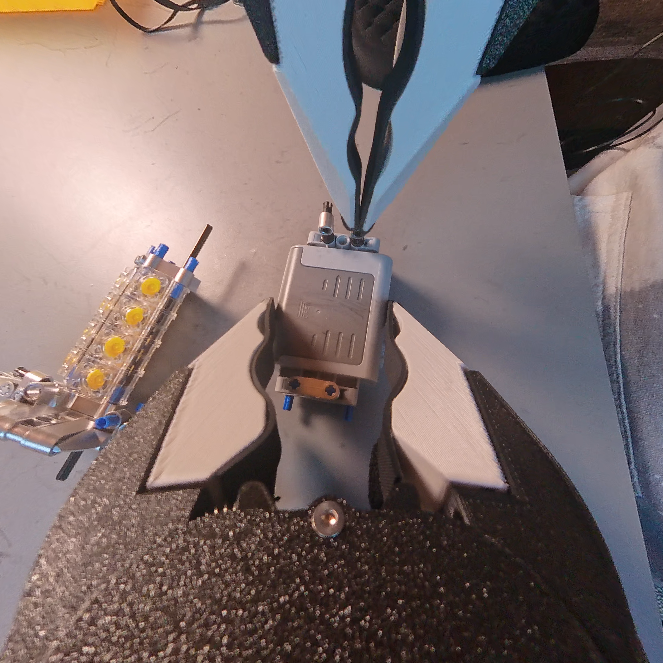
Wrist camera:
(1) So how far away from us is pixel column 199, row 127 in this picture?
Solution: 22.7 cm.
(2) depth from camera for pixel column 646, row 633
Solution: 11.8 cm.
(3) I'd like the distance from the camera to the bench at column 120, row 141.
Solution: 22.9 cm.
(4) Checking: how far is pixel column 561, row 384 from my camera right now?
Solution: 15.0 cm.
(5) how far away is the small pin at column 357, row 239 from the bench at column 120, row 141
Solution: 22.0 cm.
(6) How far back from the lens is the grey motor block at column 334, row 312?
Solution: 13.9 cm.
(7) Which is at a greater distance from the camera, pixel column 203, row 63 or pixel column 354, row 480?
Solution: Pixel column 203, row 63.
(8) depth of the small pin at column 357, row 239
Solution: 14.8 cm.
